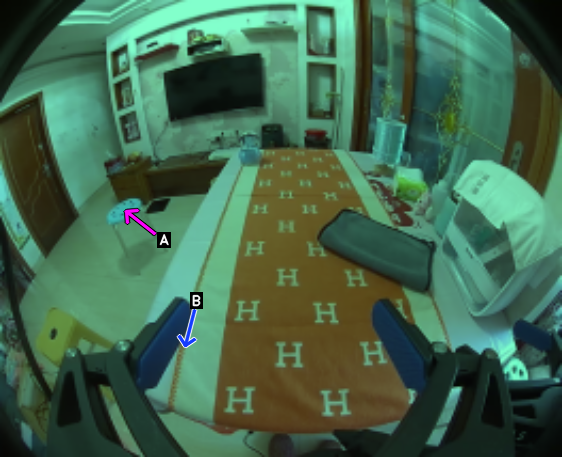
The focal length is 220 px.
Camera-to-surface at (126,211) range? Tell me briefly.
That's 1250mm.
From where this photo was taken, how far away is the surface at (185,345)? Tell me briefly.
The camera is 338mm from the surface at (185,345).
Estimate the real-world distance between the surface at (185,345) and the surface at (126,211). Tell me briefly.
Estimated: 1346mm.
